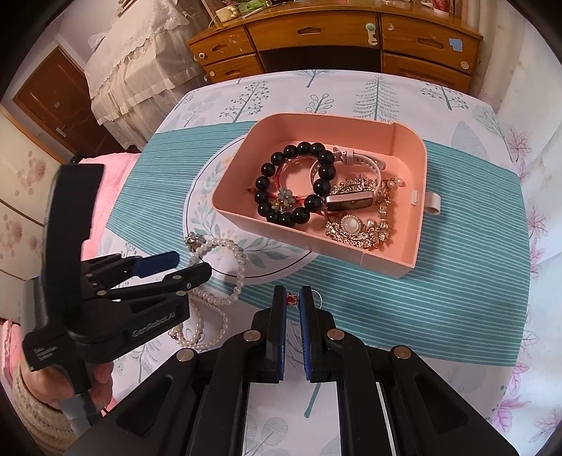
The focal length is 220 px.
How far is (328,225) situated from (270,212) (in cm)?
5.5

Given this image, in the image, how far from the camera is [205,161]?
0.917 ft

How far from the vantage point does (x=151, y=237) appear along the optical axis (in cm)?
26.2

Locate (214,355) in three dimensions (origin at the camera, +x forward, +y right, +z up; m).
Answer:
(0.070, -0.029, -0.043)

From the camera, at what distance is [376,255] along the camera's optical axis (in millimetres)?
132

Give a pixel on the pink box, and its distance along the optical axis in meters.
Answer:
(316,242), 0.161 meters

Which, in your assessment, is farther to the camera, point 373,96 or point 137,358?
point 373,96

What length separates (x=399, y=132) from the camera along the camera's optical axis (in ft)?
0.551

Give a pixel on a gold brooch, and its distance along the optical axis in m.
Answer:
[351,225], 0.183 m

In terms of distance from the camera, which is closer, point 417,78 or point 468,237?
point 468,237

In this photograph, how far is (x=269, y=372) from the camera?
0.217ft

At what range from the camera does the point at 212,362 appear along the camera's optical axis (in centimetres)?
6.7

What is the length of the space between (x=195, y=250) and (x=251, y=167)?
0.109 m

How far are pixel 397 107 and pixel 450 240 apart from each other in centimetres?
19.5

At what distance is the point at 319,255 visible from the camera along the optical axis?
19.3 centimetres

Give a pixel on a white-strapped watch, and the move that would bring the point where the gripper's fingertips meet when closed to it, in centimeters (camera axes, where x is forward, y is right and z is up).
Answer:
(346, 202), offset (4.4, 4.6, 6.9)

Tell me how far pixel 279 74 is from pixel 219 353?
0.436m

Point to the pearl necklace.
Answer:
(239, 270)

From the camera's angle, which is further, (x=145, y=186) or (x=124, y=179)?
(x=124, y=179)

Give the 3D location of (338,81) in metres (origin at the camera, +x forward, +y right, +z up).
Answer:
(0.273, 0.078, 0.260)

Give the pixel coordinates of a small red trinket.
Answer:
(292,301)

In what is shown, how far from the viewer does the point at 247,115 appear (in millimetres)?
291
